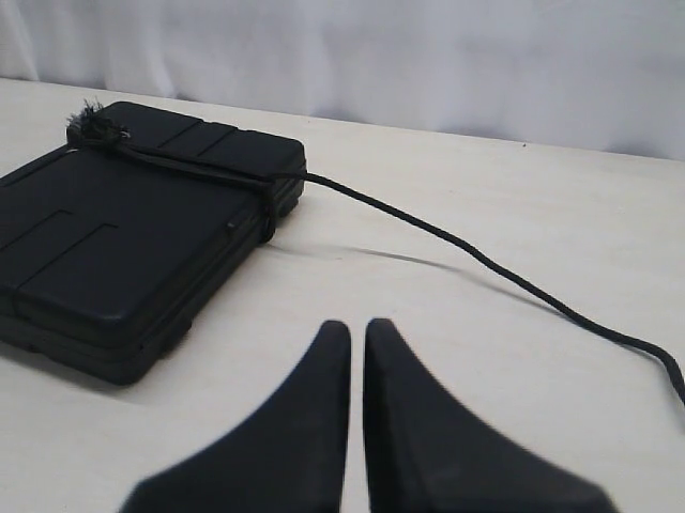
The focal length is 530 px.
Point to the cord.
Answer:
(474, 251)

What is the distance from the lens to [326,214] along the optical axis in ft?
1.688

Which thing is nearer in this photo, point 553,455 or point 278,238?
point 553,455

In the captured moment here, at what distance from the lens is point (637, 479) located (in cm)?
30.4

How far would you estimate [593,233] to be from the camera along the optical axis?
521 mm

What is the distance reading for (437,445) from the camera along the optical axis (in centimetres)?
6.7

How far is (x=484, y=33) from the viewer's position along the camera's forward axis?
2.085 ft

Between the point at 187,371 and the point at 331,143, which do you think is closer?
the point at 187,371

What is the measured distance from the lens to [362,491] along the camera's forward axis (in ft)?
0.954

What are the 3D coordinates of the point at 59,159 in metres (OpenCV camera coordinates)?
(-0.234, -0.062, 0.441)

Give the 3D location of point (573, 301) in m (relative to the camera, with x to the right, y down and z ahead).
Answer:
(0.188, 0.055, 0.431)

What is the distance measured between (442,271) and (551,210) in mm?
179

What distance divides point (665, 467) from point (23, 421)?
0.374 m

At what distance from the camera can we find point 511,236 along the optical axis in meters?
0.506

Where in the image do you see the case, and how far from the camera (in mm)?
[128, 247], 354 mm

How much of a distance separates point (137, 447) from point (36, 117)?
51.6 centimetres

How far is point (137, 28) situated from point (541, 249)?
0.575m

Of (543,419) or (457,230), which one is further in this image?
(457,230)

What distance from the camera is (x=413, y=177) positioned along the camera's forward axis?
593mm
